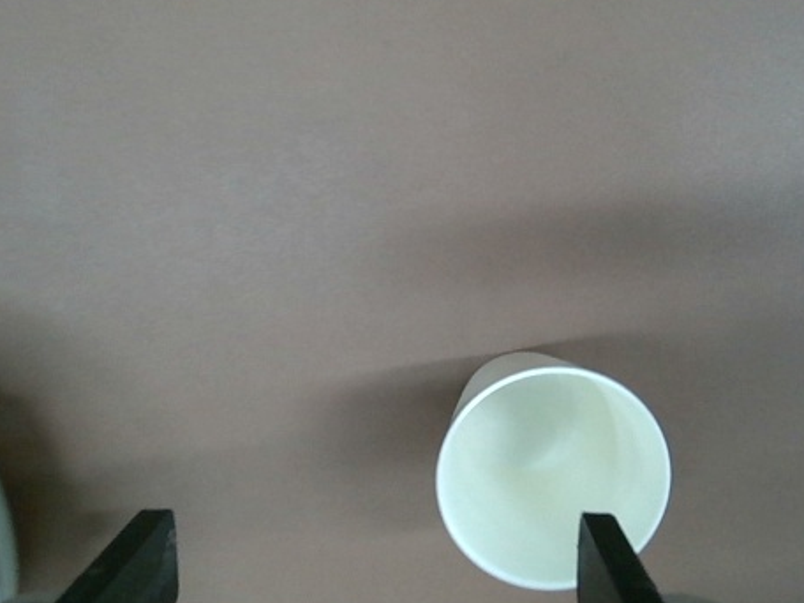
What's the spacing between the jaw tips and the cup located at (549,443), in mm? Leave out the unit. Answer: 157
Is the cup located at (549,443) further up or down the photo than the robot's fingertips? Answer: up
